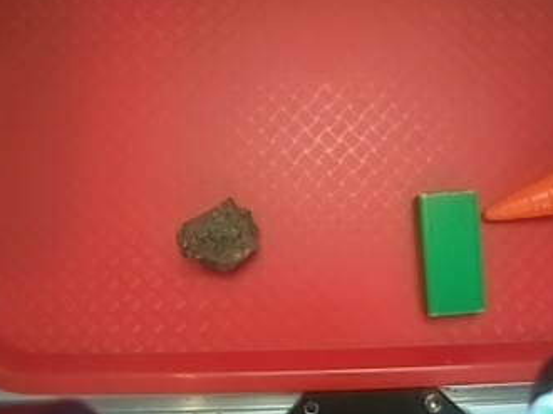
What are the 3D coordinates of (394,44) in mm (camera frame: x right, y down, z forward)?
(63, -88, 299)

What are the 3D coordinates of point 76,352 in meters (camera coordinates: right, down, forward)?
(-0.105, 0.076, 0.292)

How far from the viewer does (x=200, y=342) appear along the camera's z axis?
0.943ft

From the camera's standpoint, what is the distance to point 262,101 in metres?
0.301

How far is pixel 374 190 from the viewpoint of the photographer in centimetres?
29.0

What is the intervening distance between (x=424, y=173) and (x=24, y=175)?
0.214m

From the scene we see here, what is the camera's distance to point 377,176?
29.1 cm

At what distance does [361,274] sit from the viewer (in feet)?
0.935

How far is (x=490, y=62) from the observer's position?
293 mm

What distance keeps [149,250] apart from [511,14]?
0.234 m

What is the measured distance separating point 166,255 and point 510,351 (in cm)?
18.4

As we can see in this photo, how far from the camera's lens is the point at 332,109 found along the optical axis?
0.298 m

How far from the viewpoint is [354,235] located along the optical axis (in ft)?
0.945

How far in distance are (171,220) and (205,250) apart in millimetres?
27

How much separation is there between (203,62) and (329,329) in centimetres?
15.7

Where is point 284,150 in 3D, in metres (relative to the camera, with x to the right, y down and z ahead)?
(0.004, -0.030, 0.297)

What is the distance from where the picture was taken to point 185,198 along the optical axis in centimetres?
29.8

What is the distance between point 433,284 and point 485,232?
0.041 metres
